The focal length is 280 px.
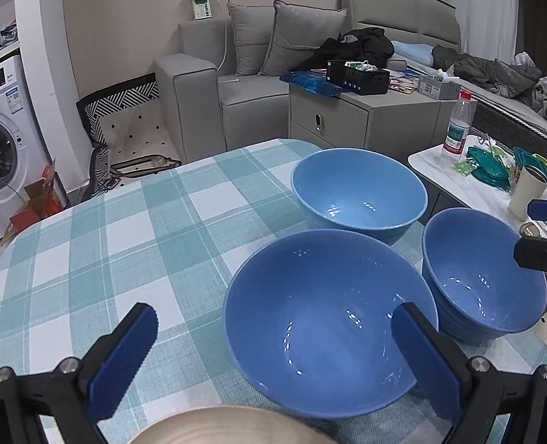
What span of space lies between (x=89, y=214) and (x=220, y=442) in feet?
1.394

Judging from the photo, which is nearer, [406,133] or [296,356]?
[296,356]

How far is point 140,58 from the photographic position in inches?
53.79

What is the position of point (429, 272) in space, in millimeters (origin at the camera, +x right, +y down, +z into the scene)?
(138, 44, 217)

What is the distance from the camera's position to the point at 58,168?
1.054 m

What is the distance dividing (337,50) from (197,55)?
80.7 cm

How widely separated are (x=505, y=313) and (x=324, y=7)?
2236mm

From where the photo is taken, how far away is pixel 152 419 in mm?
196

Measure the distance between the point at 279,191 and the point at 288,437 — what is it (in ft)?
1.170

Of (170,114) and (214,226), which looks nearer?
(214,226)

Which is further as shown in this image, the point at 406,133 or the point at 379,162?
the point at 406,133

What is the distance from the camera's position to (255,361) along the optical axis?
0.188 metres

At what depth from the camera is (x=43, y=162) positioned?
0.974m

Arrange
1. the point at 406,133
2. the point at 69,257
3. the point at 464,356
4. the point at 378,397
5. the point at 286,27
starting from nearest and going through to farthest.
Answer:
the point at 464,356, the point at 378,397, the point at 69,257, the point at 406,133, the point at 286,27

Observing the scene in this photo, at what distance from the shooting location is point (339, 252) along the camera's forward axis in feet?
0.857

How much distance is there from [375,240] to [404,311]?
0.512 feet

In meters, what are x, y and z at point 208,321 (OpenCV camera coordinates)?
(-0.070, 0.107, 0.283)

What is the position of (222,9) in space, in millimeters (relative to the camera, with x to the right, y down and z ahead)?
(-320, -1334, 1365)

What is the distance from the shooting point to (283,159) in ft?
1.746

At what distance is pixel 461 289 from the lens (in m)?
0.280

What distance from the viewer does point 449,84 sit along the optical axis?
2.471ft

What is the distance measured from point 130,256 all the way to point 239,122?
934mm

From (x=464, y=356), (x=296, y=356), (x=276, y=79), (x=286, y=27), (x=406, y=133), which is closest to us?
(x=464, y=356)
